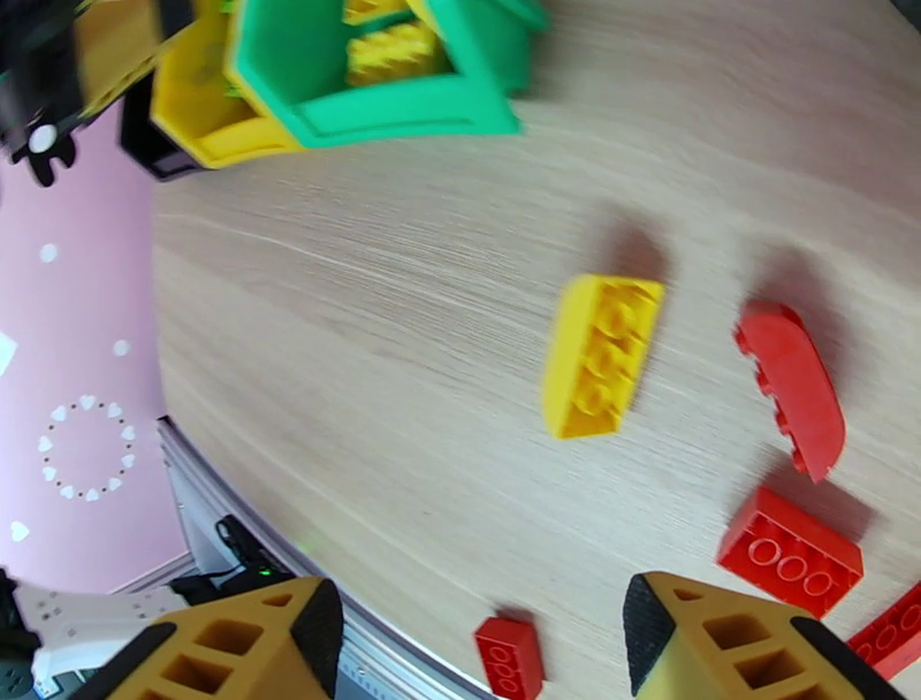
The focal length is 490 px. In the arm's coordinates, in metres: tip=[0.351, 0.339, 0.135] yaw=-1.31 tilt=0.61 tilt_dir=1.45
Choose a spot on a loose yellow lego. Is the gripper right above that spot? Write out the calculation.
Loose yellow lego: pixel (602, 356)
Going straight down, the gripper lands at: (649, 414)
Gap right in the picture ≈ -0.015 m
Gap up in the picture ≈ 0.028 m
Picture right, in the arm's axes = (cos(yaw), sin(yaw)) = (cos(-1.31), sin(-1.31)) = (0.258, -0.966)
Picture up, in the arm's axes = (-sin(yaw), cos(yaw)) = (0.966, 0.258)
Move = gap right · picture right + gap up · picture up = -0.015 · (0.258, -0.966) + 0.028 · (0.966, 0.258) = (0.023, 0.022) m
Goal = tip + move = (0.351, 0.339) + (0.023, 0.022) = (0.374, 0.361) m
Length of the move = √(0.023² + 0.022²) = 0.032 m
Lined up (within 0.02 m)? 0.032 ≥ 0.02, so no
